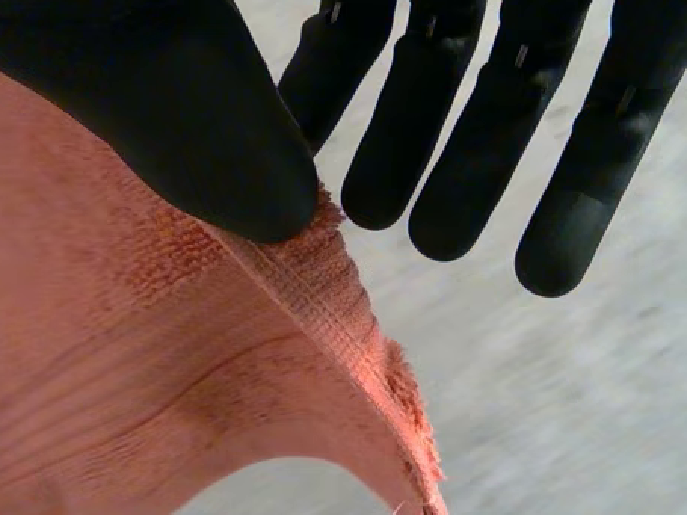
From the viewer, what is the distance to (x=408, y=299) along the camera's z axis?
59.0 cm

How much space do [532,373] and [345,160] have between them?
296mm

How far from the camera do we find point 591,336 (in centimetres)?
64.3

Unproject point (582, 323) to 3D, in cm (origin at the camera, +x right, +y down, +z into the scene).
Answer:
(26.2, 7.3, 64.1)

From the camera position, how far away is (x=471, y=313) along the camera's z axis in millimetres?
607

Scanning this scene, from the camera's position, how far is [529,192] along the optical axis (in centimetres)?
63.5

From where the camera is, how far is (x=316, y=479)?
552 mm

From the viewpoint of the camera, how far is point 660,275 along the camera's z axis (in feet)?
2.21

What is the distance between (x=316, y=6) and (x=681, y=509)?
0.68m

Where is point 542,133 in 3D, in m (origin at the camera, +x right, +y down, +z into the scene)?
(0.219, -0.135, 0.647)

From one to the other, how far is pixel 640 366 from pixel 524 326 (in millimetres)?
158

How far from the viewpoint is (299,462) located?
55.1cm

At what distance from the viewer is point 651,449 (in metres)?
0.65

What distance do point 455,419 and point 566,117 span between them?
1.157ft

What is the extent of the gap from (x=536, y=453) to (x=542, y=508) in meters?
0.06

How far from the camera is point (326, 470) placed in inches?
21.90

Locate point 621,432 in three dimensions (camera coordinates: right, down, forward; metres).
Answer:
(0.311, 0.196, 0.644)

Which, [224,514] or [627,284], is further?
[627,284]

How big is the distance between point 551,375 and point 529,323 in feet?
0.20

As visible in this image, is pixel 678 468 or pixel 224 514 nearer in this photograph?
pixel 224 514
